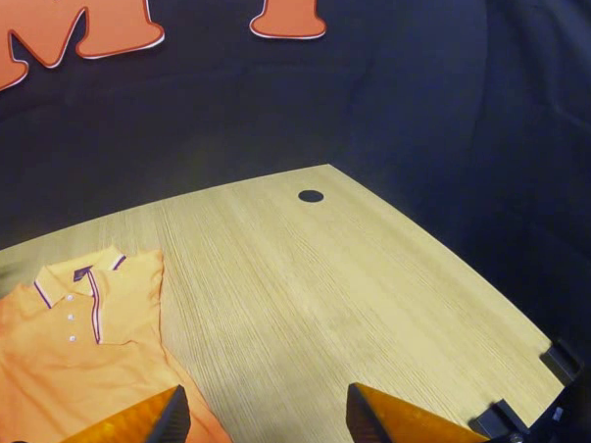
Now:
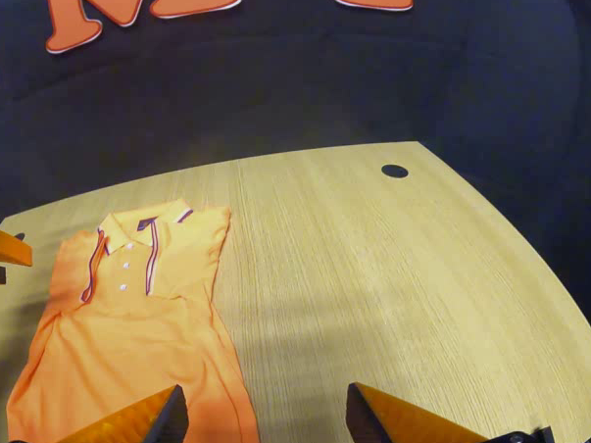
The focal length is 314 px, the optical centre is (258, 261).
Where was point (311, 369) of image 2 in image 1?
[268, 389]
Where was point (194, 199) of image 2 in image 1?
[124, 244]
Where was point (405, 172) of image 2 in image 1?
[320, 195]
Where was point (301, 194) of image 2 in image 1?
[224, 228]
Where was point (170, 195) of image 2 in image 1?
[99, 243]
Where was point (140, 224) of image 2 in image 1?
[76, 275]
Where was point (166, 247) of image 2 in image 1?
[106, 295]
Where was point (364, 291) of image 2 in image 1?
[300, 312]
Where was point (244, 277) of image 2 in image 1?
[187, 315]
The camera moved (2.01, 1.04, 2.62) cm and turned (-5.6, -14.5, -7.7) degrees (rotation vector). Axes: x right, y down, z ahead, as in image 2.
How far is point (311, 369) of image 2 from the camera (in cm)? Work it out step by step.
Same point in image 1: (268, 389)
Lens distortion: too large to triangulate
Estimated depth ~ 28.7 cm
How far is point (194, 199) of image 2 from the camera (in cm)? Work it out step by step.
Same point in image 1: (124, 244)
Lens distortion: too large to triangulate
Estimated depth ~ 55.5 cm
